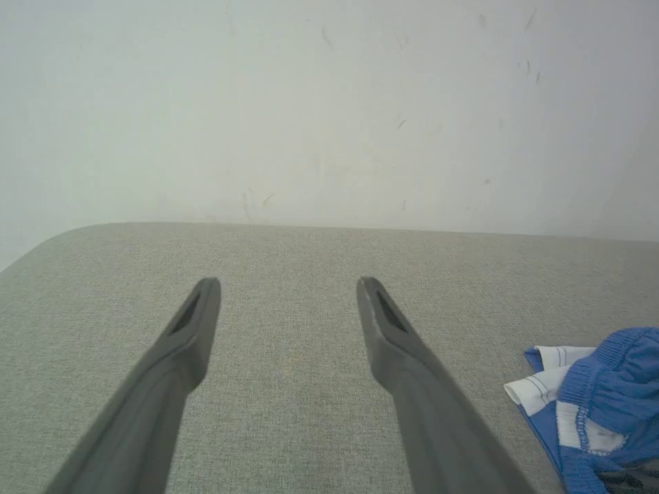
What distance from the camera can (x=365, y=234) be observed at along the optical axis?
1.471ft

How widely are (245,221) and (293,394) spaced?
0.41 meters

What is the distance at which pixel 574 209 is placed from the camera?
0.61 metres

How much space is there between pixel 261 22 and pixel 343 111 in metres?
0.16

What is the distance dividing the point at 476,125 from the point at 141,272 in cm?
49.6

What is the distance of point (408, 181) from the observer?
1.849 ft

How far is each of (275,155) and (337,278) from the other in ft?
0.90

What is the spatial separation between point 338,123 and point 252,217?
0.695 ft

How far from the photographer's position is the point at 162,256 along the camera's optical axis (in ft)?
1.19

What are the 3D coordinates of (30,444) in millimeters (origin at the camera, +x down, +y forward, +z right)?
(118, 184, -177)

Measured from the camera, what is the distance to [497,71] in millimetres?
482

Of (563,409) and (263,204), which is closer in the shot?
(563,409)

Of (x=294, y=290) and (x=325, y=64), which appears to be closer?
(x=294, y=290)

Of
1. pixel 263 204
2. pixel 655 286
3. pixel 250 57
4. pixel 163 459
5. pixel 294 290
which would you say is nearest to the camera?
pixel 163 459

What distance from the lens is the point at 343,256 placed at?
0.38m

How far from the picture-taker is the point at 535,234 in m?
0.63

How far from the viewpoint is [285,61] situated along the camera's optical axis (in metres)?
0.46

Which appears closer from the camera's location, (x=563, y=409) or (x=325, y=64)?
(x=563, y=409)

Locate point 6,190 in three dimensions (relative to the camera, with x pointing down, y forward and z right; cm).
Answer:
(-9.8, 53.1, -55.9)

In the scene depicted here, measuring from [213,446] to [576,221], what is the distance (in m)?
0.67

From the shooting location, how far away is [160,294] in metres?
0.30

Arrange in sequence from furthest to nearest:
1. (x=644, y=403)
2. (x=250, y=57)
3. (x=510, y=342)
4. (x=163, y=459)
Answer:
(x=250, y=57)
(x=510, y=342)
(x=644, y=403)
(x=163, y=459)

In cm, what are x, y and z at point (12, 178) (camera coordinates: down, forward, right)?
(-11.6, 52.0, -53.8)
